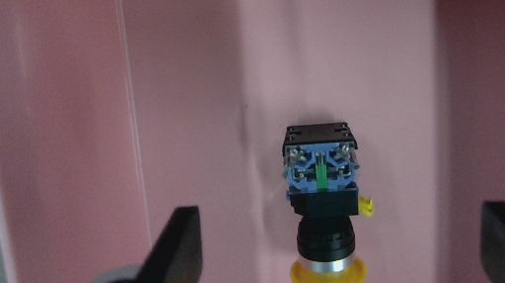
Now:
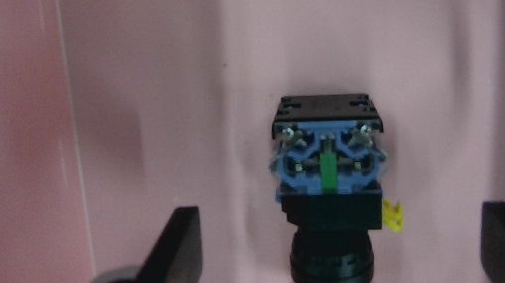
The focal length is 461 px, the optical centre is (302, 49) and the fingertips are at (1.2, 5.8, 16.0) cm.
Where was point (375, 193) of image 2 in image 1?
[353, 190]
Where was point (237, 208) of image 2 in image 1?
[256, 204]
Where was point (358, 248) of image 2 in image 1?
[343, 228]
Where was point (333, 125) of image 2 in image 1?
[324, 146]
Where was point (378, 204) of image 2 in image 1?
[356, 198]
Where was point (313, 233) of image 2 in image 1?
[312, 219]
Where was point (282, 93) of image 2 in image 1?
[287, 124]
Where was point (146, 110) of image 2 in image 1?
[190, 134]
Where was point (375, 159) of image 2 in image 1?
[352, 168]
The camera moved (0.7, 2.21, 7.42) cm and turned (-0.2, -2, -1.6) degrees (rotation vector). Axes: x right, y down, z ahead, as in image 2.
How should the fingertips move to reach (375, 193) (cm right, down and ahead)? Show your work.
Same point in image 1: (353, 190)
Lens distortion: small, but the shift is too small to rely on once the turn is undone
Depth by eye ≈ 14.4 cm
Right of the camera = (x - centre x) · depth / focal length = (375 - 302) · 14.4 / 461 = 2.3 cm
Down from the camera = (y - centre y) · depth / focal length = (193 - 49) · 14.4 / 461 = 4.5 cm
Offset = (right, down, depth) - fingertips = (2.3, 4.5, 14.4) - (1.2, 5.8, 16.0) = (1.1, -1.3, -1.6) cm
Is that point where the fingertips would close? maybe
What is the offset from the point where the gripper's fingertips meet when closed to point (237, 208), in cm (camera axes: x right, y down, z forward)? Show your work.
Same point in image 1: (256, 204)
Lens distortion: small
With the camera's turn undone = (256, 204) rotated by (0.2, 2, 1.6) degrees = (268, 201)
Disparity in x = 268 - 237 = 31 px
Pixels from centre = 268 - 302 = -34 px
Depth = (focal length · move right - pixels from centre · move ahead) / disparity = (461 · 0.7 - (-34) · 7.42) / 31 = (322.7 - (-252.28)) / 31 = 574.98 / 31 = 18.5 cm
Right of the camera = (x - centre x) · depth / focal length = (237 - 302) · 18.5 / 461 = -2.6 cm
Down from the camera = (y - centre y) · depth / focal length = (208 - 49) · 18.5 / 461 = 6.4 cm
Offset = (right, down, depth) - fingertips = (-2.6, 6.4, 18.5) - (1.2, 5.8, 16.0) = (-3.8, 0.6, 2.5) cm
Is that point where the fingertips would close? no
